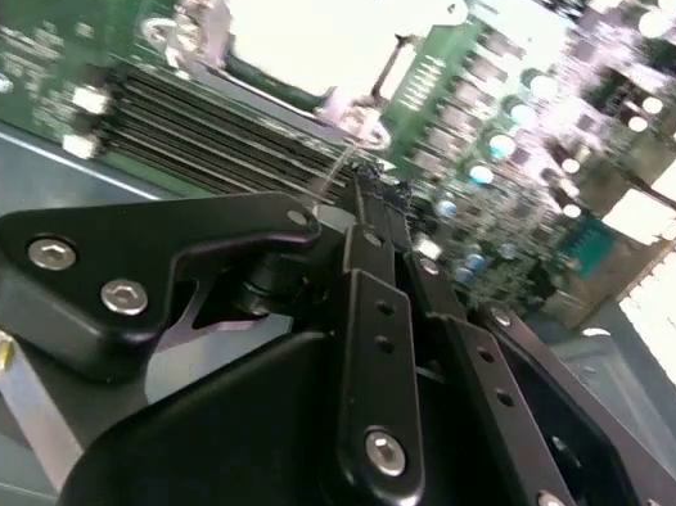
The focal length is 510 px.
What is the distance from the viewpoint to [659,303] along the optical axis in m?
0.195

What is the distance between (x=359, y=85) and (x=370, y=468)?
6.28 inches

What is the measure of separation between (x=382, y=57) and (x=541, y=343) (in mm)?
121

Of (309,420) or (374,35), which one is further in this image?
(374,35)

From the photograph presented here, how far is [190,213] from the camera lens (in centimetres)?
9.5

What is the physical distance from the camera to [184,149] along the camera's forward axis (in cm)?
21.1

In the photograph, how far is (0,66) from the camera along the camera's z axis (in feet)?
0.637

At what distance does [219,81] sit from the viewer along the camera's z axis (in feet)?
0.636

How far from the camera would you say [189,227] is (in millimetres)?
91

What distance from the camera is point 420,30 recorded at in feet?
0.602

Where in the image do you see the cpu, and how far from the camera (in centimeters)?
(309, 16), 17.7 centimeters

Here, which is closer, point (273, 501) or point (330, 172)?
point (273, 501)

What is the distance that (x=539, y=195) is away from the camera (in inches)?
8.83

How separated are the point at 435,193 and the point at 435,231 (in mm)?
19

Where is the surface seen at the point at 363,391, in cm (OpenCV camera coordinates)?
(0.3, 1.9, 7.1)

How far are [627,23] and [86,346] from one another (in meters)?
0.206

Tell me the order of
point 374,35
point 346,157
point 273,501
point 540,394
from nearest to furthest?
1. point 273,501
2. point 540,394
3. point 374,35
4. point 346,157

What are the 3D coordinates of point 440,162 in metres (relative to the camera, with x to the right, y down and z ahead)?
(0.043, -0.038, 0.214)
